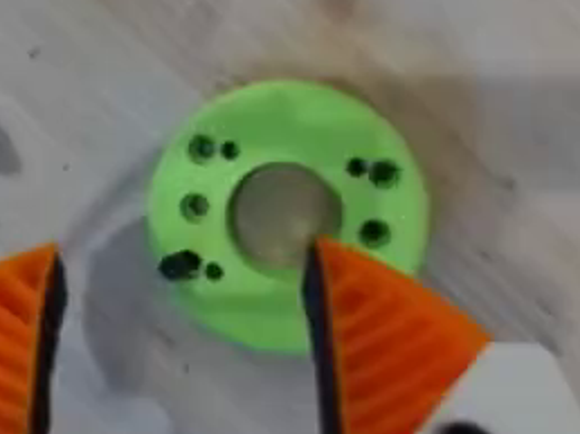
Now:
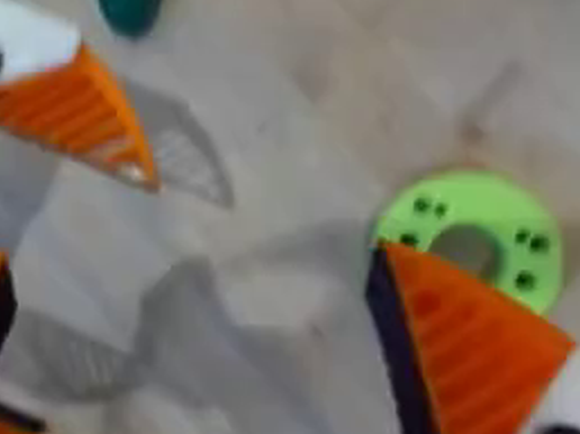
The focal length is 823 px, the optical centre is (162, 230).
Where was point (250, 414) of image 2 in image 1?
out of view
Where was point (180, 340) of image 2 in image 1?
out of view
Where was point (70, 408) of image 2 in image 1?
out of view
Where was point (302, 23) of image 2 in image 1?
out of view
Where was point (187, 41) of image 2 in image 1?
out of view
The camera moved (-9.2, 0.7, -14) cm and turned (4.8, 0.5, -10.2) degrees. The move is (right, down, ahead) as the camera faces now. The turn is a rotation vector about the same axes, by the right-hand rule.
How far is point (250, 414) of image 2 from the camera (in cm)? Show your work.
Same point in image 1: out of view, so can't triangulate
Depth by eye ~ 44.0 cm
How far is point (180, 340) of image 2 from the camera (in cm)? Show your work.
Same point in image 1: out of view, so can't triangulate
Depth by eye ~ 44.6 cm
